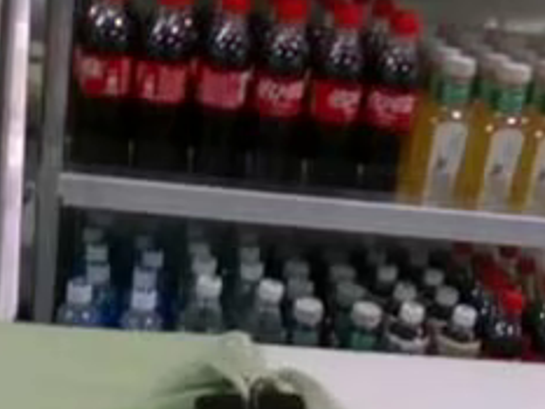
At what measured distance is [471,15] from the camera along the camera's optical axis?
4.362ft

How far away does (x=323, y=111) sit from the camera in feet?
3.15

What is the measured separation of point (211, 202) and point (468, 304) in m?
0.42

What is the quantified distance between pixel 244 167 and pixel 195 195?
7.8 centimetres

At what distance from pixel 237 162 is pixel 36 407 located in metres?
0.65

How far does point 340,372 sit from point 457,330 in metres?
0.67

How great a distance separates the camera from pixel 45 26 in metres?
0.85

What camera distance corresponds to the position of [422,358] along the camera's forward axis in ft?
1.48

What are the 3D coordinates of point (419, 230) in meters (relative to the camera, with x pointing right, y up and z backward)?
(0.186, -0.034, -1.002)

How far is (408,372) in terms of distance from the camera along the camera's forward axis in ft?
1.42

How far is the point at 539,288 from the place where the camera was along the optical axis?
1.15 meters

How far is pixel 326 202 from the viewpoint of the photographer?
3.182 feet

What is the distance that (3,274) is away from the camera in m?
0.83

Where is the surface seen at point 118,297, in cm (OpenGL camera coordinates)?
(-21.0, -12.7, -103.5)

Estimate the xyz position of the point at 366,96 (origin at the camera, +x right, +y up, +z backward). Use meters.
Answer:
(0.114, 0.132, -0.976)

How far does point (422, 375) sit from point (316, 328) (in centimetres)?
60.0

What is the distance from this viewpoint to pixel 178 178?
3.119 ft
